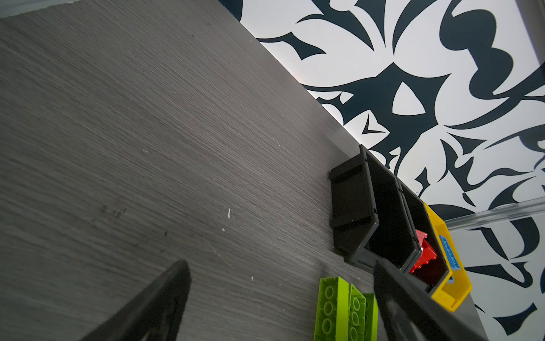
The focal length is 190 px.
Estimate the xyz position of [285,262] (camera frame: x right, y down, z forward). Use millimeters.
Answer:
(9, 112, 231)

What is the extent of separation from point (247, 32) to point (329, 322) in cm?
50.3

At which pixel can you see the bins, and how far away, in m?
(351,206), 0.304 m

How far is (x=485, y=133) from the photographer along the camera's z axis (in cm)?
55.5

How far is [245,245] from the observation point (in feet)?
0.68

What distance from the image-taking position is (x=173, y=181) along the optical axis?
0.618ft

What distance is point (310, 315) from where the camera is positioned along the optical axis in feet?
0.73

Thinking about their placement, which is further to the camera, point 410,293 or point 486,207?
point 486,207

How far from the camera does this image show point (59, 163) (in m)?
0.14

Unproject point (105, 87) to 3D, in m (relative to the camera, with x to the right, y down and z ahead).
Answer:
(-0.169, -0.070, 0.186)

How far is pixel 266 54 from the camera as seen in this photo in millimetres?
438

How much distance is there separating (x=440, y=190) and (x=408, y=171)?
17.2 centimetres

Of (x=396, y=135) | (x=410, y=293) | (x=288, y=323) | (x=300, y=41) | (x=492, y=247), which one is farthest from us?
(x=492, y=247)

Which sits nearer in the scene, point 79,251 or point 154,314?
point 154,314

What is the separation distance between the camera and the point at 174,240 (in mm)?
168

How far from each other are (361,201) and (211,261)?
224 mm

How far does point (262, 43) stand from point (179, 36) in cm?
24.6

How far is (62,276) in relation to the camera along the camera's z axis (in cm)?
12.1
